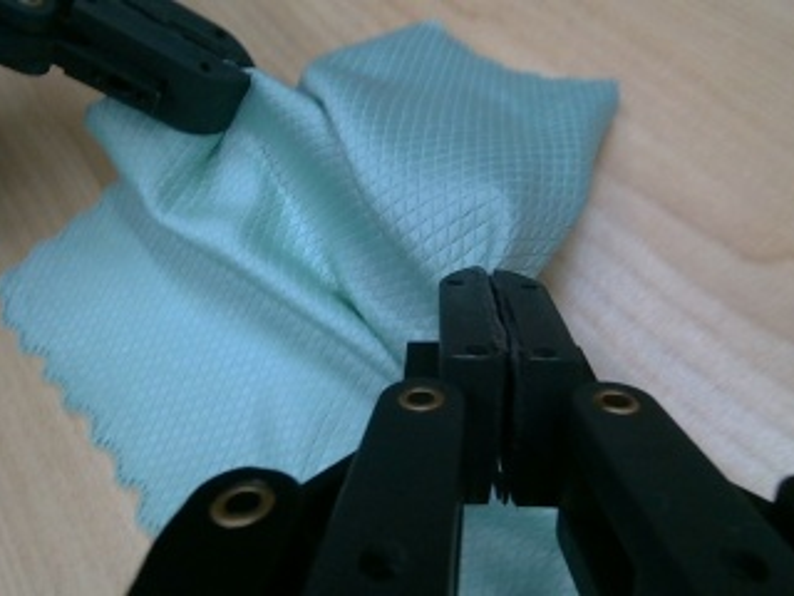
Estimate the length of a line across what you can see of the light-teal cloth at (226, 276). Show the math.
Real span ≈ 16.7 cm
Edges: (64, 386), (524, 75)
Span in pixels = sqrt((524 - 64)^2 + (386 - 75)^2) = 555 px
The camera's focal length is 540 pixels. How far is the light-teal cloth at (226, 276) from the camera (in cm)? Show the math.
Depth = focal length * real span / span in pixels = 540 * 16.7 / 555 = 16.2 cm
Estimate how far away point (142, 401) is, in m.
0.15
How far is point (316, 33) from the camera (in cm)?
20.1
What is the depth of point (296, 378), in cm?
14.5
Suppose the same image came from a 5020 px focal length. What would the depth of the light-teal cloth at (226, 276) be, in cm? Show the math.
Depth = focal length * real span / span in pixels = 5020 * 16.7 / 555 = 151.1 cm
